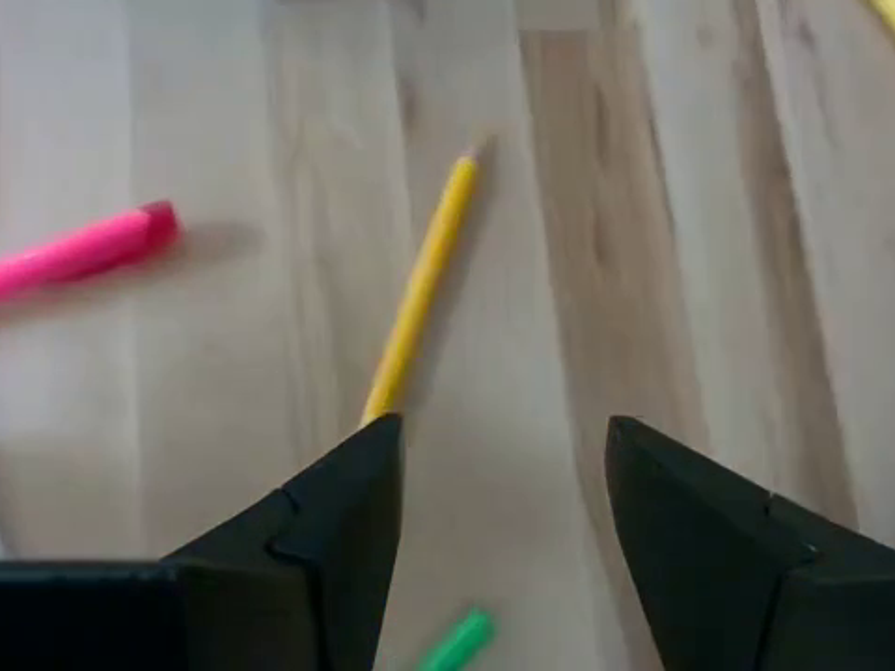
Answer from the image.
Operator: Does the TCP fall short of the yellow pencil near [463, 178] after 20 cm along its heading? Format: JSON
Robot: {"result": false}
